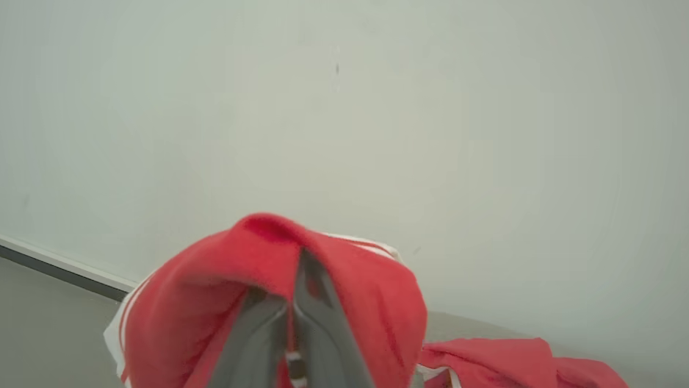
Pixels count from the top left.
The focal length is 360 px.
What depth does the camera see the point at (651,361) at? A rough figure will do. Use a full sentence.
Looking through the camera, the point at (651,361) is about 59 cm away.
How far off is the point at (674,140) from whoever took this picture? A rough figure will do. Use a full sentence.
In camera coordinates, the point at (674,140) has a depth of 50 cm.
The point at (325,141) to the point at (347,5), how far? A rough figure will do. Use a full sentence.
The distance separating the point at (325,141) and the point at (347,5) is roughly 18 cm.
Which would the camera see as farther away: the point at (1,119) or the point at (347,5)? Use a full sentence.
Out of the point at (1,119) and the point at (347,5), the one further from the camera is the point at (1,119).
Based on this photo, what's the distance between the point at (674,140) and the point at (651,361)? A rough figure will do. Use a full sentence.
The Euclidean distance from the point at (674,140) to the point at (651,361) measures 37 cm.
Compute the depth of the point at (325,141) in camera coordinates. A rough figure will do. Use a full sentence.
The point at (325,141) sits 57 cm from the camera.
Let me know the depth of the point at (602,69). A rough figure will do. Use a full sentence.
The point at (602,69) lies at roughly 49 cm from the camera.
What's the range from the camera to the point at (530,275)? A rough figure will do. Use a full sentence.
The distance between the lens and the point at (530,275) is 58 cm.
